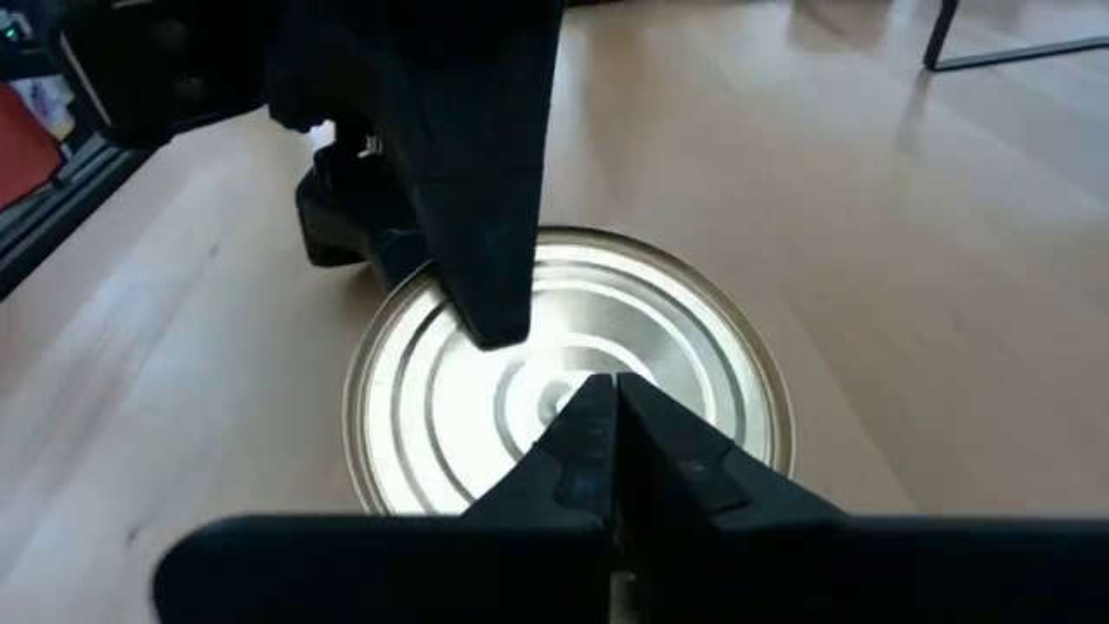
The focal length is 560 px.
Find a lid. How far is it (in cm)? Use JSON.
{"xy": [453, 404], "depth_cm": 12.3}
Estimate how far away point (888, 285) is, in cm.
20.1
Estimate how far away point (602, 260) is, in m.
0.139
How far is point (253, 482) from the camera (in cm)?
16.5
